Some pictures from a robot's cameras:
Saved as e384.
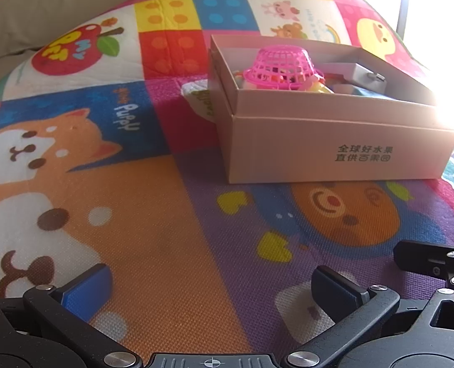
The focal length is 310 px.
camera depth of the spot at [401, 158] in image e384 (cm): 21.6
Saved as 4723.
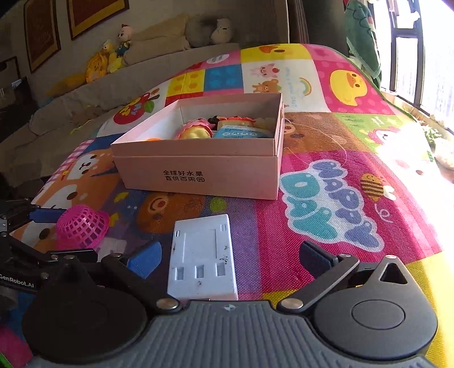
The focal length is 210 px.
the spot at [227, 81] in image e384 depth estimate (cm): 20.7
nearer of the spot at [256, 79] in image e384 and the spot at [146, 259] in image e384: spot at [146, 259] in image e384
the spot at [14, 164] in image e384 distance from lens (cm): 22.4
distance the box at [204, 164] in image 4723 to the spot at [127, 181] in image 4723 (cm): 12.3
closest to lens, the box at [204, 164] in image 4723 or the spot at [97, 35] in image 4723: box at [204, 164] in image 4723
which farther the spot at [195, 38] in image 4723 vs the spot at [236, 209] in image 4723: spot at [195, 38] in image 4723
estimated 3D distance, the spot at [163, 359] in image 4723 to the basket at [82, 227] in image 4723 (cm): 20.1
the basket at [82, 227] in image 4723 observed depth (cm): 18.0
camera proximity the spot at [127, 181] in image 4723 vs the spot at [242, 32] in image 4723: spot at [127, 181] in image 4723
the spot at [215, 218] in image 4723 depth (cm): 18.1
